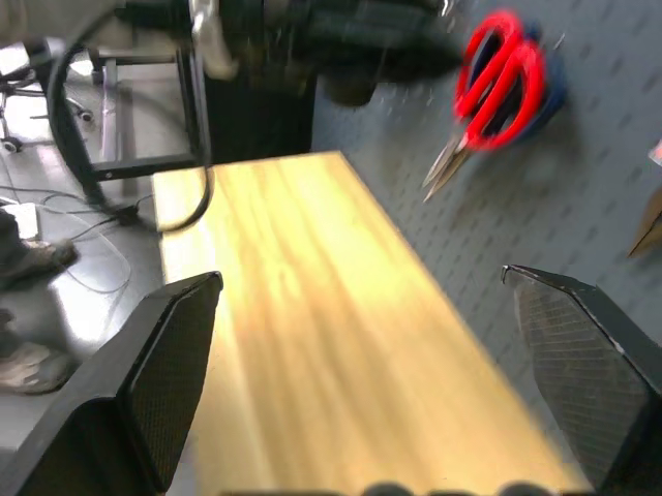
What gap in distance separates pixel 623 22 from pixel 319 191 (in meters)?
0.399

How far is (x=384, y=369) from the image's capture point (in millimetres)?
383

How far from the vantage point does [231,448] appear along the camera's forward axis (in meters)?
0.321

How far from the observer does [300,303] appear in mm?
433

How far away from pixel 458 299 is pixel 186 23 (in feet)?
1.184

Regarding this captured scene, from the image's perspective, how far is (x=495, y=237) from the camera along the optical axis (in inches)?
14.22

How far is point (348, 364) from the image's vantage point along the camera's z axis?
1.262ft

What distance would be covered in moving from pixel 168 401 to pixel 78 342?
1.191m

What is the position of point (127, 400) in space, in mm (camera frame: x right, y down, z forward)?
(-30, 23, 61)

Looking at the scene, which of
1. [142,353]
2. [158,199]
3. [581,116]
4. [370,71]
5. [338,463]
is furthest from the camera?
[158,199]

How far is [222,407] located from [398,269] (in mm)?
247

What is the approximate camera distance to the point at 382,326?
419mm

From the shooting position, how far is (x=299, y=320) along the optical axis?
1.367 ft

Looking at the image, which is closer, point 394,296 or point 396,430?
point 396,430

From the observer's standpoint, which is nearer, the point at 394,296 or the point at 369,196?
the point at 394,296

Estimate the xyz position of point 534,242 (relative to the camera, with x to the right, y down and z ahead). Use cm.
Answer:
(16.5, -0.5, 32.2)

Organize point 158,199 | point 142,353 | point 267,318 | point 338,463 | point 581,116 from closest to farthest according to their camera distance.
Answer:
point 142,353 → point 581,116 → point 338,463 → point 267,318 → point 158,199

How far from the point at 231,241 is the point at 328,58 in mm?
332

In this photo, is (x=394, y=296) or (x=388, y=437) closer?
(x=388, y=437)

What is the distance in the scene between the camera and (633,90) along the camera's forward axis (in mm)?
234

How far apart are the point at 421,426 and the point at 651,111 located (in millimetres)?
279

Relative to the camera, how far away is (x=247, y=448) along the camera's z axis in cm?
32.2

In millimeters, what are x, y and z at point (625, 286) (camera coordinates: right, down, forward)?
(194, 25, 261)
